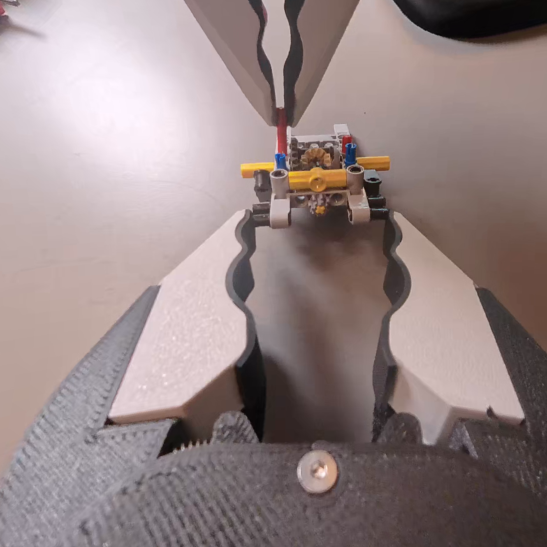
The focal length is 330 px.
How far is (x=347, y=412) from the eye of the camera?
0.142 m

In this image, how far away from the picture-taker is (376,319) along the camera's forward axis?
15.2cm

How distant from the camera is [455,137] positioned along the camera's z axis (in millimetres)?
178

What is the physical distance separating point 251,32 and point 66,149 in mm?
146

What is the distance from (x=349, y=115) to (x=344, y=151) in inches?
2.03

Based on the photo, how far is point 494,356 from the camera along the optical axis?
68 millimetres

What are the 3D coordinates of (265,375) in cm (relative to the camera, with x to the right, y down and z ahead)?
(-0.2, 4.3, 15.1)

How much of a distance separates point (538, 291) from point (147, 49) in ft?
0.918

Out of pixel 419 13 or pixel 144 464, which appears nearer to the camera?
pixel 144 464

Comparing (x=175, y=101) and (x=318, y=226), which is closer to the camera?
(x=318, y=226)

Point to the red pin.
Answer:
[280, 134]

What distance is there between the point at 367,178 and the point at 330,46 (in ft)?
0.174

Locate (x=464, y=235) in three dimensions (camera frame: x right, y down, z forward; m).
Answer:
(0.100, -0.020, 0.158)

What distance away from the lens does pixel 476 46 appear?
19.7 centimetres

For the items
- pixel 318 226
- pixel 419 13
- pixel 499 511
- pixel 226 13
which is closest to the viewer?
pixel 499 511

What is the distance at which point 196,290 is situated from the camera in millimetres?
95

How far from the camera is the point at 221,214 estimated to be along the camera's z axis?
18.0cm

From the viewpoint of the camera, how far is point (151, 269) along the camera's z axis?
17.5 centimetres
